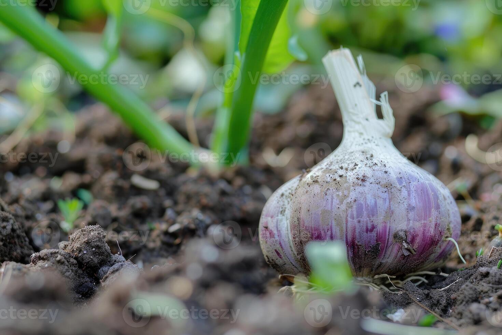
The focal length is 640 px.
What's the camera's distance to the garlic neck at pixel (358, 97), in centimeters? 19.9 centimeters
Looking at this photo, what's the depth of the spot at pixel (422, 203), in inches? 6.8 inches
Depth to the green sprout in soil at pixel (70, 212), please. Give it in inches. 8.1 inches
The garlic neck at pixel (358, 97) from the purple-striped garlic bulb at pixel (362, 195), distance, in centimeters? 4.0 centimeters
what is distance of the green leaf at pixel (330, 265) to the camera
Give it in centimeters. 14.0 centimeters
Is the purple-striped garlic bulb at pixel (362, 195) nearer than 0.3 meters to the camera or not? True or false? True
